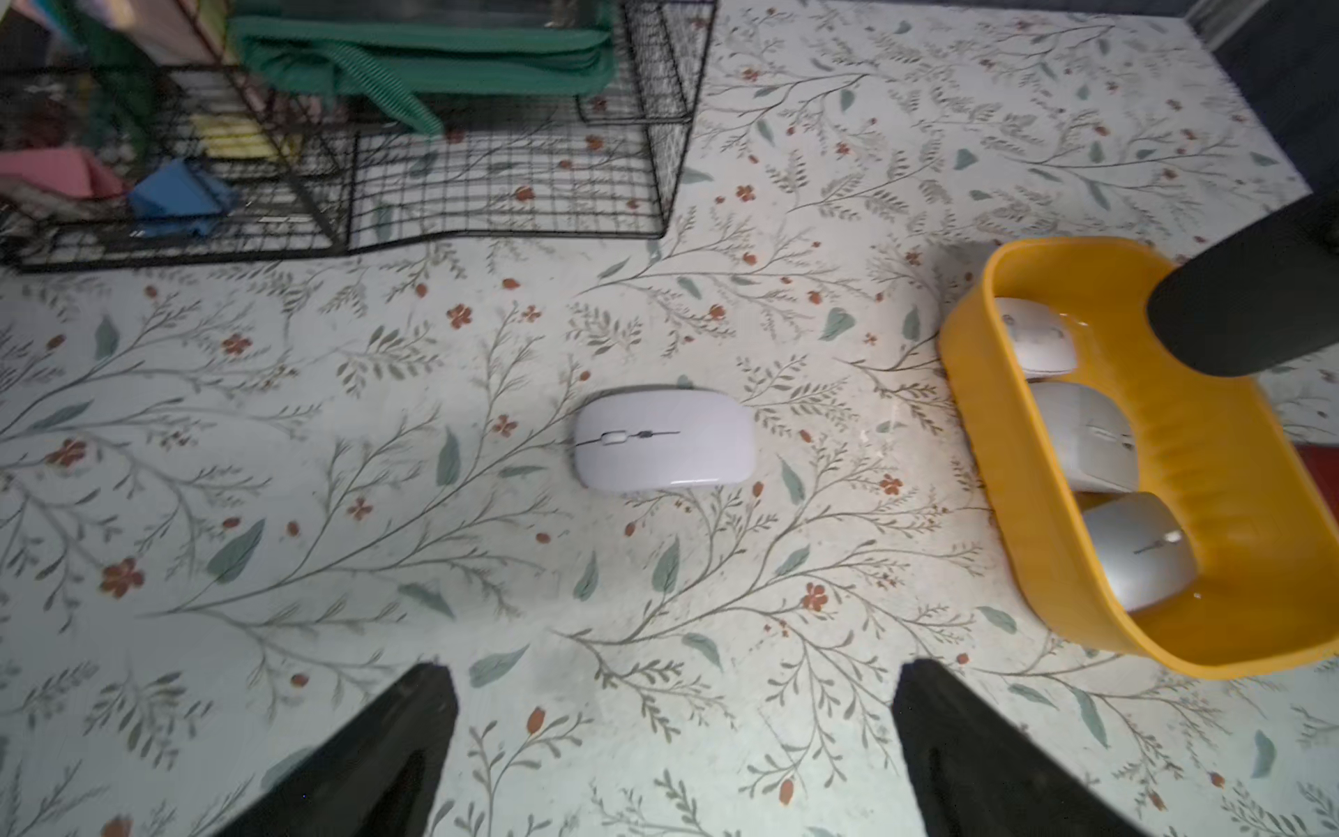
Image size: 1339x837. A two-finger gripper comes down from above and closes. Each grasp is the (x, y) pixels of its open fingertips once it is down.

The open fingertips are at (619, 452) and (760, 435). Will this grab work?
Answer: No

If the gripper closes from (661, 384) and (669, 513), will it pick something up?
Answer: Yes

